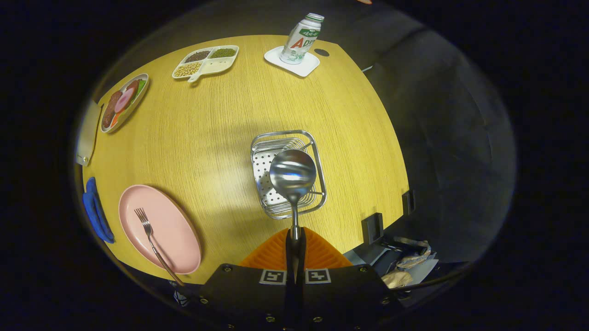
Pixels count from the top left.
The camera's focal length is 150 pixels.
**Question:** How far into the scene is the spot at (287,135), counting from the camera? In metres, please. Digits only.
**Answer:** 0.282

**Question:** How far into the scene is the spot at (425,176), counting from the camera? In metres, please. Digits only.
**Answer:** 0.549

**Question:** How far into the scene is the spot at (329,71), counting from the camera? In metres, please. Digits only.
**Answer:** 0.358

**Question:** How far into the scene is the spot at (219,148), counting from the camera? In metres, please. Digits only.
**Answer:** 0.236

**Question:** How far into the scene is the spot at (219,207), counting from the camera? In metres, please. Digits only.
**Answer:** 0.224

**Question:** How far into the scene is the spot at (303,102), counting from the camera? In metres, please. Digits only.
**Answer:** 0.305

